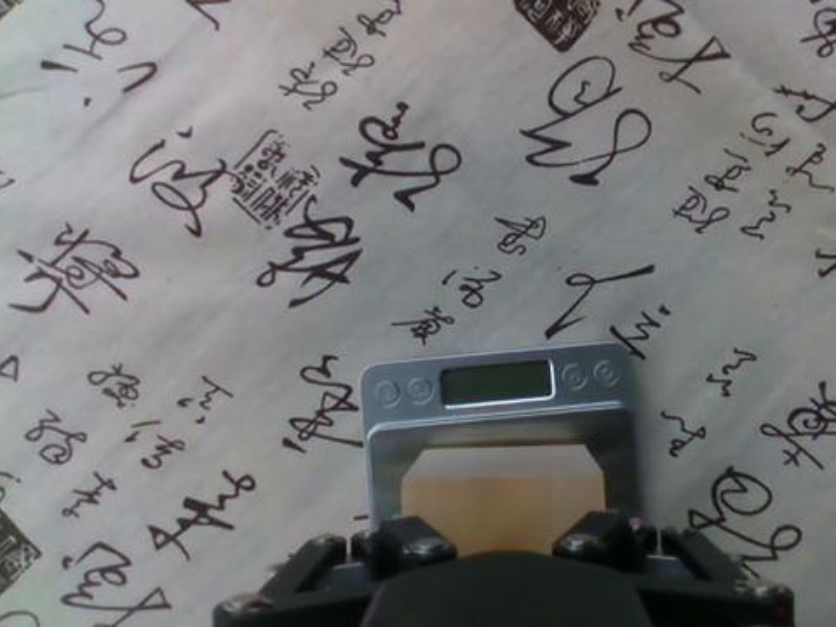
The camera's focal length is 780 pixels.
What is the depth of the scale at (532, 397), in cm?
29.4
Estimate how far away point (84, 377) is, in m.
0.30
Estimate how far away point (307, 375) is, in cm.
30.5
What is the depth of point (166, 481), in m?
0.30
